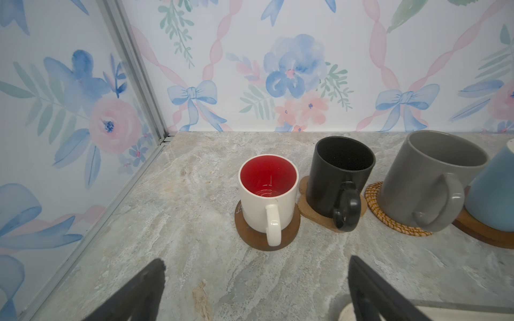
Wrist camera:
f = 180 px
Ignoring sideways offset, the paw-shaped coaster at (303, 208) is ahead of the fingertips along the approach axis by 18.2 cm.
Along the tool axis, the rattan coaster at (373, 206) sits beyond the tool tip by 18.3 cm.
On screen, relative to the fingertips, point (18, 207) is higher.
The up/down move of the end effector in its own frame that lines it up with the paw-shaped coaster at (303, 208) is 11.4 cm down.
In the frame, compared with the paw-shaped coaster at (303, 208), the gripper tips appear lower.
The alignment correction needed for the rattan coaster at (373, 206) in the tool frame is 21.0 cm right and 11.1 cm down.
